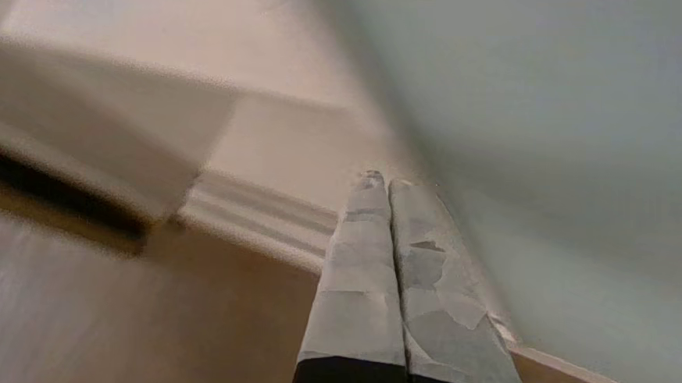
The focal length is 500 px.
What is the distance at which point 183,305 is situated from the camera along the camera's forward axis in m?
1.063

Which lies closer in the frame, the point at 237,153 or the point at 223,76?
the point at 223,76

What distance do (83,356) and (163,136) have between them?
0.557 meters

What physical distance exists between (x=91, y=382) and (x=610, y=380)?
1.019m

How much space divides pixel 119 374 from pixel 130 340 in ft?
0.238

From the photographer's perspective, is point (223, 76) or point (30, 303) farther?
point (30, 303)

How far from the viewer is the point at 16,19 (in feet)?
2.103

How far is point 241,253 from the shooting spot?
105.9 cm

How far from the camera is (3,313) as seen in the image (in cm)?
125.0

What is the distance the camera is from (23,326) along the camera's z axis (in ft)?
3.970

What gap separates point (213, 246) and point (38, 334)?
511 mm

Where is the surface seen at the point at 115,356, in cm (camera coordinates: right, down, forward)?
(-49.5, 36.4, 107.7)

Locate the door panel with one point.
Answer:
(579, 77)

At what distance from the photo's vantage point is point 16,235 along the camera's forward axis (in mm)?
1328

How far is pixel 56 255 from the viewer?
125.2cm

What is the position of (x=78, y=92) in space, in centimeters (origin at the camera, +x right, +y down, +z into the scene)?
(-42.0, -15.8, 81.0)

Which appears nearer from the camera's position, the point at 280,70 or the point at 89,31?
the point at 280,70

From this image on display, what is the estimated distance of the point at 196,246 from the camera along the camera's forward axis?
1.106 m
